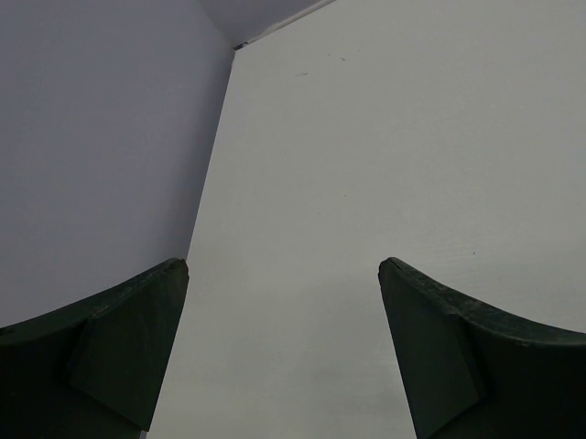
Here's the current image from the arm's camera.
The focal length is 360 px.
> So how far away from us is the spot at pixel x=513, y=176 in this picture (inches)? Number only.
9.9
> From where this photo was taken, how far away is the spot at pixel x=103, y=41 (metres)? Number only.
0.388
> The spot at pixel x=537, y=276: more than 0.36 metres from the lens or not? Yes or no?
no
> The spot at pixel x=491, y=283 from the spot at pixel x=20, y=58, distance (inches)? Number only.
16.4
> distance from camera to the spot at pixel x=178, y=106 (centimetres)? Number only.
47.3
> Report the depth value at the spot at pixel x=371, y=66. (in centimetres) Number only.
38.7
